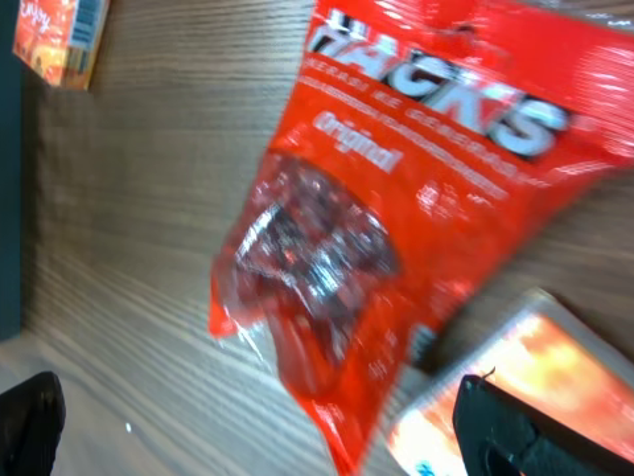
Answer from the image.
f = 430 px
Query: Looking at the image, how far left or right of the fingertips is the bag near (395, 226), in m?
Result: right 0.042
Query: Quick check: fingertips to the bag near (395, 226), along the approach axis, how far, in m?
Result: 0.050
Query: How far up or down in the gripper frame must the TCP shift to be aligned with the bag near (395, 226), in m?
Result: up 0.019
